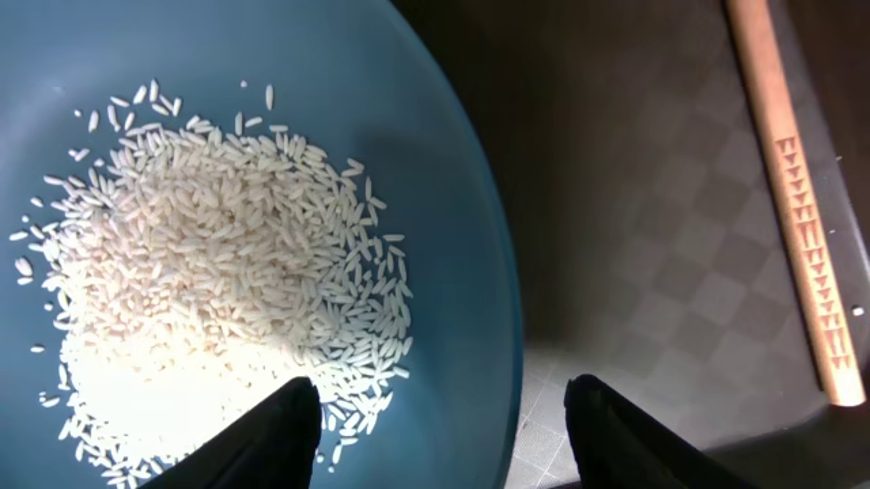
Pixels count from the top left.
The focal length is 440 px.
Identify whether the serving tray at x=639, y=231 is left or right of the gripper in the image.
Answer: Right.
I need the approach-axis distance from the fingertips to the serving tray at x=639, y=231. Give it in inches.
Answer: Around 1.7 in.
